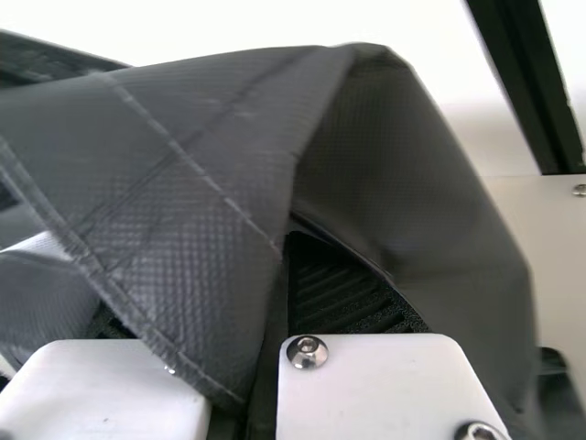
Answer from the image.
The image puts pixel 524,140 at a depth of 32.9cm.
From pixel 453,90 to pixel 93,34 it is 45.1cm.
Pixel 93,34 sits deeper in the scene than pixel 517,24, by 22.5cm.
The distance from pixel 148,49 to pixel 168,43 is 4.2cm.
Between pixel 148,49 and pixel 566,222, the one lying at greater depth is pixel 148,49.
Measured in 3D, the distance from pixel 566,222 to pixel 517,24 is 17.9cm.
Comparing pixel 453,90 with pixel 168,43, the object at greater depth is pixel 168,43.
